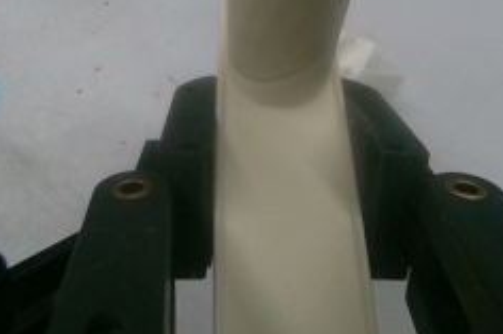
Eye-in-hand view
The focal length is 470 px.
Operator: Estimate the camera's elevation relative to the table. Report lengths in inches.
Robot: 7.9 inches
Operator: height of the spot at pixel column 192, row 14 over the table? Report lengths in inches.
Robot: 0.0 inches
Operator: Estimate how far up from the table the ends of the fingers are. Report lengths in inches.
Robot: 4.3 inches
